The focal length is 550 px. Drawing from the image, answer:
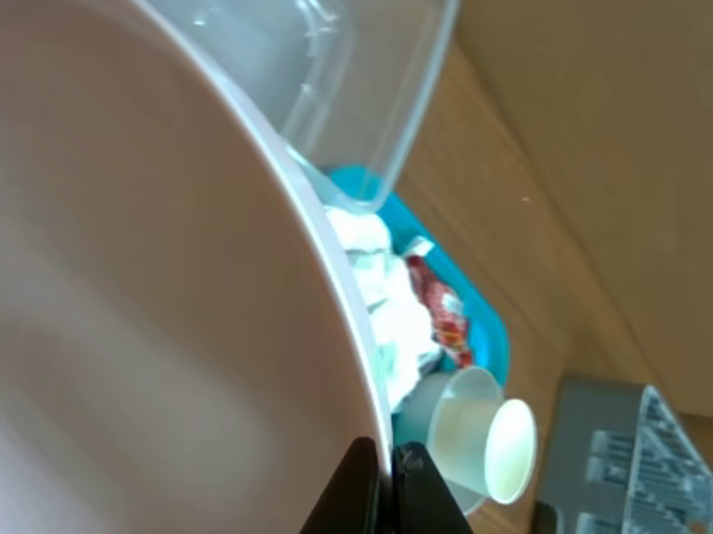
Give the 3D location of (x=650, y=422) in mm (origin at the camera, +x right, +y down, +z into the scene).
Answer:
(409, 216, 741)

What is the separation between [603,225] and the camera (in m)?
0.681

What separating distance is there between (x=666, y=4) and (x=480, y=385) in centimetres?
33.4

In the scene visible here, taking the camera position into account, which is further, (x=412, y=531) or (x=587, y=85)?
(x=587, y=85)

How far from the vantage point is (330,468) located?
0.104 metres

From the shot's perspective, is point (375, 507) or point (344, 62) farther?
point (344, 62)

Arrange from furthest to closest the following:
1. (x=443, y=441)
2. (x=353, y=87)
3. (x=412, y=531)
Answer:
(x=443, y=441) → (x=353, y=87) → (x=412, y=531)

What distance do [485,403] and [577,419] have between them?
1.006ft

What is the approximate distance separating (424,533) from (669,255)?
2.418 ft

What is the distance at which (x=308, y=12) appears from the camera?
0.389m

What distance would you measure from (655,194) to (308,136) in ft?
1.400

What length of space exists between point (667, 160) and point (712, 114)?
0.073 metres

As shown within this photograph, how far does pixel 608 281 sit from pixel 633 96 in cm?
36.4

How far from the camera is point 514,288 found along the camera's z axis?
61.0 cm

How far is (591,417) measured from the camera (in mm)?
654

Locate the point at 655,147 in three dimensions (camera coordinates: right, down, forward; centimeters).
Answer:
(30.2, -12.1, 53.8)

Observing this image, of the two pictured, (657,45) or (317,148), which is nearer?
(317,148)

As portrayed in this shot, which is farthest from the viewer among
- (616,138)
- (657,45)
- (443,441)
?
(616,138)

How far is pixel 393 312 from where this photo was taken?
0.401 meters

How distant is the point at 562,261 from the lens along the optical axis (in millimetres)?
700

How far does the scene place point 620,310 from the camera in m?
0.852

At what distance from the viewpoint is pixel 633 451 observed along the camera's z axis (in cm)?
60.8

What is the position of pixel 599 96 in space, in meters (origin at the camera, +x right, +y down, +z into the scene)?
(0.232, -0.163, 0.513)
